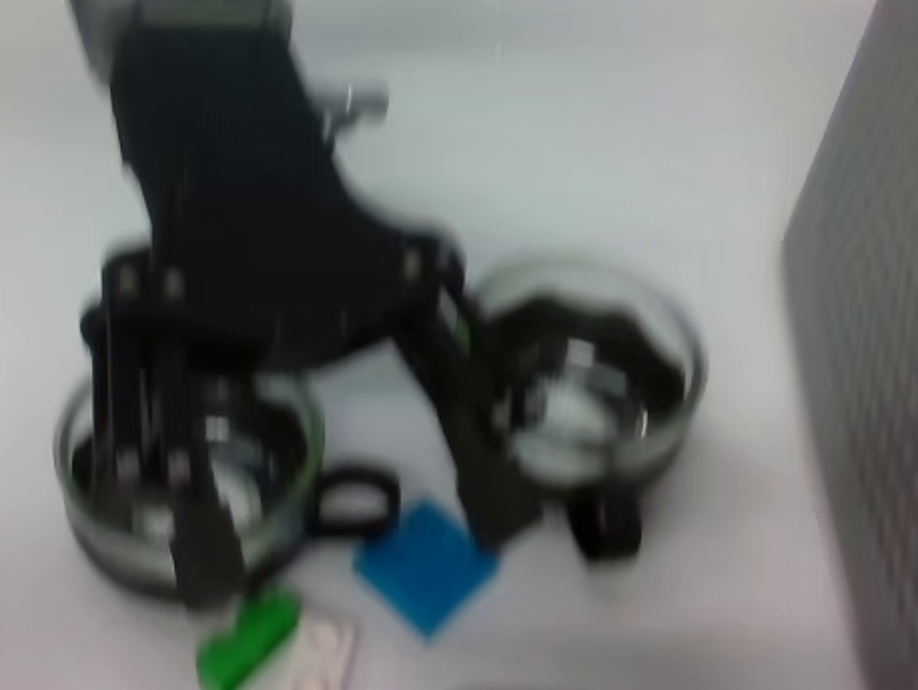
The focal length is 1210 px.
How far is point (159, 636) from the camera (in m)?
0.34
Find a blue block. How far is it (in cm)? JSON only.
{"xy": [427, 564], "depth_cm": 35.1}
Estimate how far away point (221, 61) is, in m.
0.29
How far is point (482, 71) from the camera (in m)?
0.53
